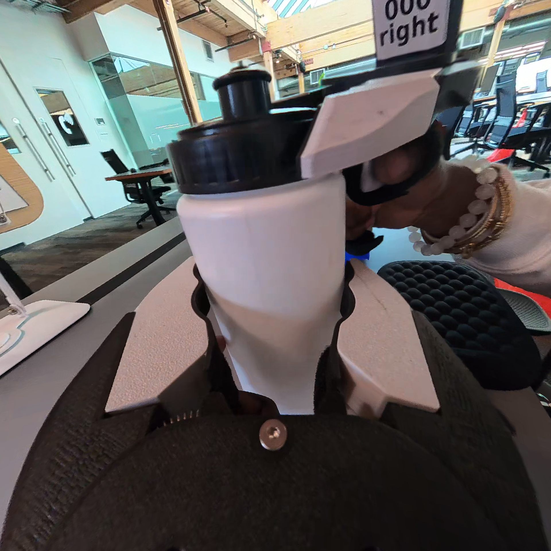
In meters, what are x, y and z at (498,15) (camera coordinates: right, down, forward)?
(4.181, -4.881, 4.338)

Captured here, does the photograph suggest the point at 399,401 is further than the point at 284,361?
No

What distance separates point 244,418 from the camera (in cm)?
5.2

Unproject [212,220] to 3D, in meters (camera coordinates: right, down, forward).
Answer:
(-0.021, -0.018, 0.076)

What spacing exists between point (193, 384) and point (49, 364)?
1.156 ft

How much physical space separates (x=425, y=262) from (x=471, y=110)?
463.8cm

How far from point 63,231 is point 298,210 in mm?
5267

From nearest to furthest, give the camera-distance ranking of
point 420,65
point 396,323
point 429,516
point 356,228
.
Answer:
1. point 429,516
2. point 396,323
3. point 420,65
4. point 356,228

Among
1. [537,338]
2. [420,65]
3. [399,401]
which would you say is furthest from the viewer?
[537,338]

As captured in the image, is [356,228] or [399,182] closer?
[399,182]

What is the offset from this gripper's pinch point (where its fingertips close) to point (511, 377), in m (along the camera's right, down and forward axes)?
(0.187, 0.090, 0.038)

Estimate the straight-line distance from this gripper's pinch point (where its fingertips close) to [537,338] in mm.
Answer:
1281

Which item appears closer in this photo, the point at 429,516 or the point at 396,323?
the point at 429,516

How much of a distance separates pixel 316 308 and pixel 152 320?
0.063 m

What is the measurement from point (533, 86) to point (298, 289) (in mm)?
5340

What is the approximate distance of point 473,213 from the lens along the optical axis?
7.04 inches

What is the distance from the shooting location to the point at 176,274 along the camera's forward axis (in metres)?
0.108

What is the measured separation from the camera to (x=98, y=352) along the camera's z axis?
7.2 centimetres

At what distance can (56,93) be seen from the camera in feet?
12.353

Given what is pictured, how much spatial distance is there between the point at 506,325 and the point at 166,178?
8.627 ft

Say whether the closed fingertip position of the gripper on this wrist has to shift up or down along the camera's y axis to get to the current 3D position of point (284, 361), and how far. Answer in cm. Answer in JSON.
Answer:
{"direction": "down", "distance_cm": 5.0}

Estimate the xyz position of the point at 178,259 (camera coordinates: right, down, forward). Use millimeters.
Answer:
(-211, -35, 506)

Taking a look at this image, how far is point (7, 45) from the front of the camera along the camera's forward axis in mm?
3227

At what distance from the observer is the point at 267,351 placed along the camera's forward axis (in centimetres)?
10.5

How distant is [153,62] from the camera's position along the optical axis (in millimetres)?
4641

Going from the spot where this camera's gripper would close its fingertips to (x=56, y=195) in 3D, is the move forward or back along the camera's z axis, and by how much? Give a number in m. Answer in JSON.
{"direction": "forward", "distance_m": 3.674}

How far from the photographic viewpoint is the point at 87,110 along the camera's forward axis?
13.807 ft
